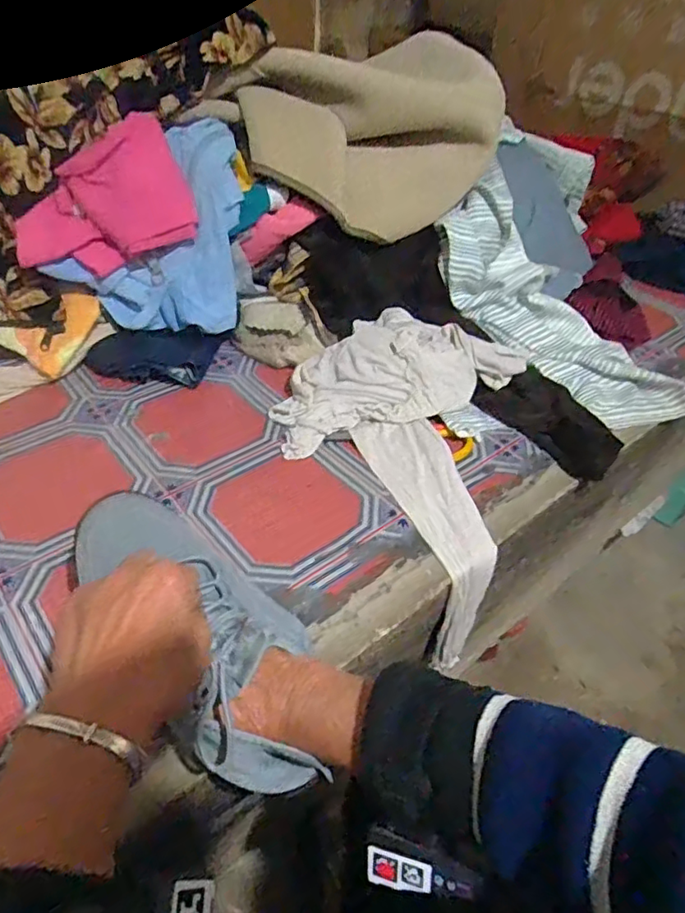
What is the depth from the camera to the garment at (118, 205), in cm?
65.4
